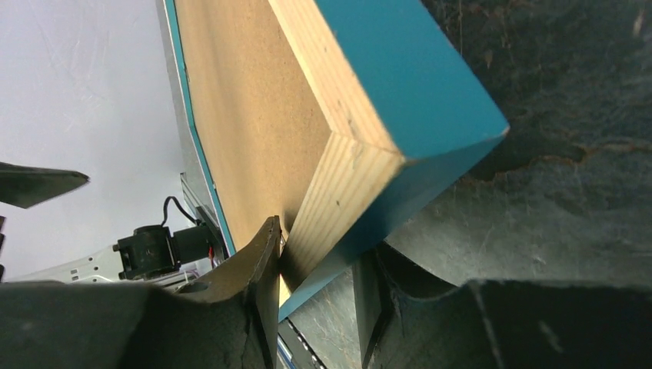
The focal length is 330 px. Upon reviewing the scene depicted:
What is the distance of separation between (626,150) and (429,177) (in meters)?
0.07

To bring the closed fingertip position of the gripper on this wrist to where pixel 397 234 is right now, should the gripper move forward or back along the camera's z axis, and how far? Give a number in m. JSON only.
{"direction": "forward", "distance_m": 0.027}

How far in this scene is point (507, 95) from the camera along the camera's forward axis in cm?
11.3

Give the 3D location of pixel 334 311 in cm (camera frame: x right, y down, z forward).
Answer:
(0.8, 9.9, 26.2)

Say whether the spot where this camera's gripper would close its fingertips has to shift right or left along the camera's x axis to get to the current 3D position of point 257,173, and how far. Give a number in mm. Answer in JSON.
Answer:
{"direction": "left", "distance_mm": 39}

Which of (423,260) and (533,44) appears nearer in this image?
(533,44)

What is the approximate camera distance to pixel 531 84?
10.6 centimetres

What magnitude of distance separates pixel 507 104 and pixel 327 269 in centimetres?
8.5

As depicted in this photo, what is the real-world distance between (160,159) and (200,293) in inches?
33.73

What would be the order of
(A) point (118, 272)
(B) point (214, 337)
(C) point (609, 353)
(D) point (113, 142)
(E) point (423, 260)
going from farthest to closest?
(D) point (113, 142)
(A) point (118, 272)
(E) point (423, 260)
(B) point (214, 337)
(C) point (609, 353)

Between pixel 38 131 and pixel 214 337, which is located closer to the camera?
pixel 214 337

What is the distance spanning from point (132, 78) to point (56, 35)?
0.15 metres

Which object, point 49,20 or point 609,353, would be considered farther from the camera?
point 49,20

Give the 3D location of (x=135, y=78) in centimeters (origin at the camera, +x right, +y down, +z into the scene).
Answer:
(-42.9, -24.3, 75.1)

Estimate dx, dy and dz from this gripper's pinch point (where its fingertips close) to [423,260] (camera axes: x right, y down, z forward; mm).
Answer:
(51, 20, 15)

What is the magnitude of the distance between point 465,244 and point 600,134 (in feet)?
0.21

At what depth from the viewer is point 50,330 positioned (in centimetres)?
3.1

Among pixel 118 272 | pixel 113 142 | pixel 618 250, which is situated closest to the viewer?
pixel 618 250

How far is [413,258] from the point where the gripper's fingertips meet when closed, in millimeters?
56

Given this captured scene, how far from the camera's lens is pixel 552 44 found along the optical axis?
0.10 meters

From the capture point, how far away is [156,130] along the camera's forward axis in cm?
80.2

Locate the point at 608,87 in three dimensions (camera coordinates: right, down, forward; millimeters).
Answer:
(77, -27, 89)

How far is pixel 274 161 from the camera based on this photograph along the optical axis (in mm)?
168

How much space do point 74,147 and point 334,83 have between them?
86.3cm

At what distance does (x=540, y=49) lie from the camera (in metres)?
0.10

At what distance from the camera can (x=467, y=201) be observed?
13.5cm

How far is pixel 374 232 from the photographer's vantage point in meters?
0.09
